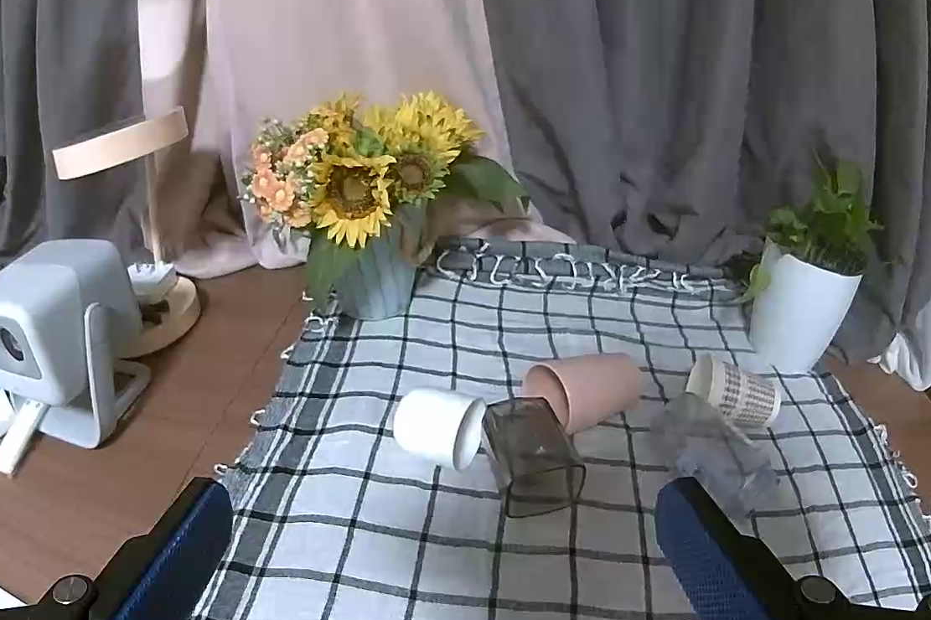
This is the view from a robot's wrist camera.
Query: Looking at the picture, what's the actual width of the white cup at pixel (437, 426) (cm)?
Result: 7.8 cm
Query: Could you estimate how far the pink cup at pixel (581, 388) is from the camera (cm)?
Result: 44.8 cm
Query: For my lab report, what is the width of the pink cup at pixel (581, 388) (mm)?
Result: 67 mm
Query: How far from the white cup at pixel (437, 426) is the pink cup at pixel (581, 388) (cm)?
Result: 13.4 cm
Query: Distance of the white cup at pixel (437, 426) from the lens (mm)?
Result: 420 mm
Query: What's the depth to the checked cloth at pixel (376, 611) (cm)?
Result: 33.4 cm
